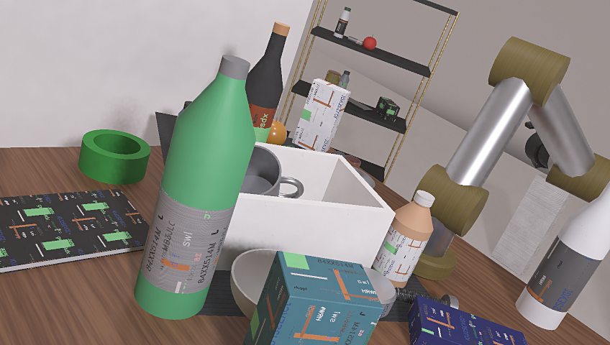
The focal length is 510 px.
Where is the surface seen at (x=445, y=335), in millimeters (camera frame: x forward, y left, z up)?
(695, -191, -221)

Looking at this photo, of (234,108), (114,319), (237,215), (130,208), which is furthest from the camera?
(130,208)

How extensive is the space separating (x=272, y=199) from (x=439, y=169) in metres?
0.332

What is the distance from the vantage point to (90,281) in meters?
0.620

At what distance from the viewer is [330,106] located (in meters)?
1.223

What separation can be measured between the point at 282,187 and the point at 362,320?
470 mm

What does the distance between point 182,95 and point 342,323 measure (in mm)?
927

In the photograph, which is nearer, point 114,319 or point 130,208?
point 114,319

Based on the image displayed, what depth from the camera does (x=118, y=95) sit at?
1.161m

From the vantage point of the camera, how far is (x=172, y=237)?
22.13 inches

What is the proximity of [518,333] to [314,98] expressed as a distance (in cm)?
69.8

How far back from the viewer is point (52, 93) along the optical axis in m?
1.062

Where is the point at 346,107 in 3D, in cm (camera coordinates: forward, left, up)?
(238.7, -19.3, 30.4)

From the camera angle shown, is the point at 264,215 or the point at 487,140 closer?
the point at 264,215

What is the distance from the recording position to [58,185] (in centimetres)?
78.1

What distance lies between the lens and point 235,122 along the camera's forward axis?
52.6 cm

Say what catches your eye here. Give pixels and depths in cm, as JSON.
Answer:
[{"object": "box", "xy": [321, 116], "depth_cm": 123.9}, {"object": "bottle", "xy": [405, 240], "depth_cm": 79.6}]

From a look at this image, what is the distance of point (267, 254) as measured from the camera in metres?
0.713
